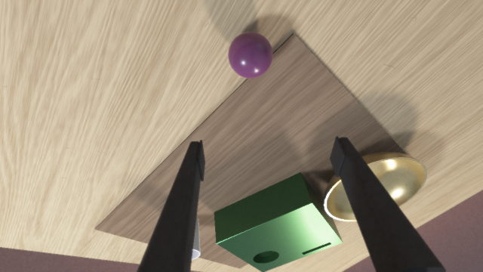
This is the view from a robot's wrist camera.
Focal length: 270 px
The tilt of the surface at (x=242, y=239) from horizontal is 0 deg.
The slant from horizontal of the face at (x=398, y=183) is 44 deg.
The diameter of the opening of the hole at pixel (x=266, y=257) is 1.7 in.
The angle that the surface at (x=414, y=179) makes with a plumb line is 28 deg.
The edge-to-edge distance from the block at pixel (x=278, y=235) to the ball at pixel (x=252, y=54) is 7.3 in.
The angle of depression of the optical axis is 48 deg.
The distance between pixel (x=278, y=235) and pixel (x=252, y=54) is 10.9 in.
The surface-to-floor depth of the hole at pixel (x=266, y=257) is 0.4 in.
